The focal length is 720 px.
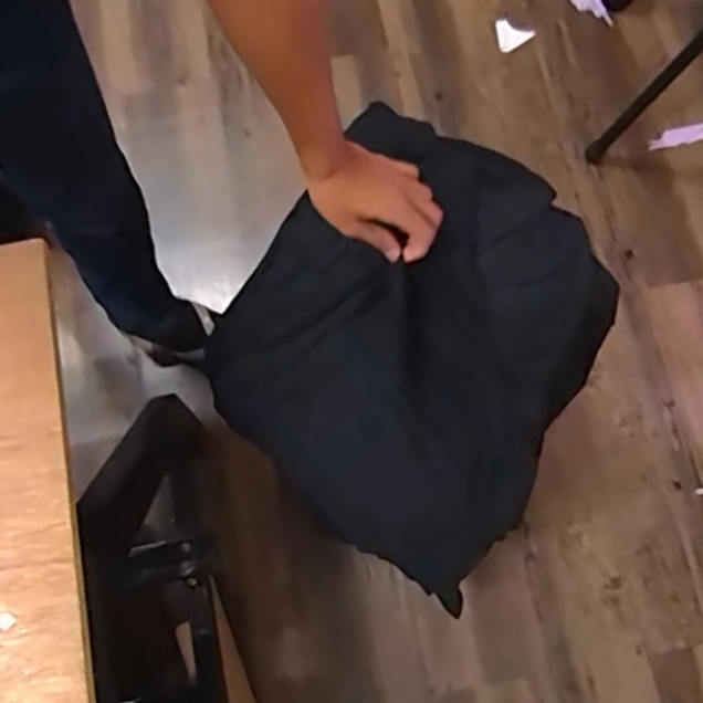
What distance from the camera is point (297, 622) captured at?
1.213 meters

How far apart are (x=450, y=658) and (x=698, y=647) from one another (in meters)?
0.415

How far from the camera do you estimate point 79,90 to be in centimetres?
76.3

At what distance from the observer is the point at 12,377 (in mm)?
532

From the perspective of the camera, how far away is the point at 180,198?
142.0 cm

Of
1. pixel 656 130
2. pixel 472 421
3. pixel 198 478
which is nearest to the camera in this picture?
pixel 472 421

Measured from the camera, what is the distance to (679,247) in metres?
1.408

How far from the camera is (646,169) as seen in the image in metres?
1.438

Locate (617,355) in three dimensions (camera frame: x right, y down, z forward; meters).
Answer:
(0.495, 0.007, 1.340)

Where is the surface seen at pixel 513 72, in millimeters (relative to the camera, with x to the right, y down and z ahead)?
(340, -586, 1511)

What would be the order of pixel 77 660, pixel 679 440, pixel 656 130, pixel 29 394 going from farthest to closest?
pixel 656 130 > pixel 679 440 > pixel 29 394 > pixel 77 660

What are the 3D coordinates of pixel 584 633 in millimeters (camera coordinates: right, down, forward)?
(391, 475, 1210)

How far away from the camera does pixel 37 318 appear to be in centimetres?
54.2

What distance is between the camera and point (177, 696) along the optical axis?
1.098 m

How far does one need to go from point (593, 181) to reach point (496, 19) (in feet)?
1.416

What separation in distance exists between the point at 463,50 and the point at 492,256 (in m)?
0.955

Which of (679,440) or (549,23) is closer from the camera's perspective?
(679,440)

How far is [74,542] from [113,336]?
0.898 m

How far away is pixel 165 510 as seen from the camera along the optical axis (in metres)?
1.086

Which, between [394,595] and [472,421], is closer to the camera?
[472,421]

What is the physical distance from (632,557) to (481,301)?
73.5cm

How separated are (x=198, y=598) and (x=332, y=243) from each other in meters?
0.604

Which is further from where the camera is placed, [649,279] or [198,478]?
[649,279]
